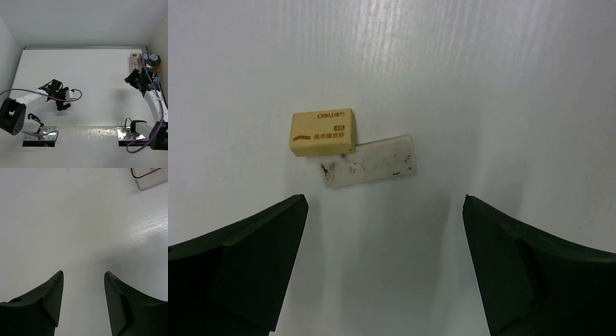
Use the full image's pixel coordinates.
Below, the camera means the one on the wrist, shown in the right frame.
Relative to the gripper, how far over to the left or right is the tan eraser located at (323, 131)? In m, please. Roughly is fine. Left: 0.03 m.
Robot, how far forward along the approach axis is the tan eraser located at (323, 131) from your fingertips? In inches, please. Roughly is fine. 1 in.
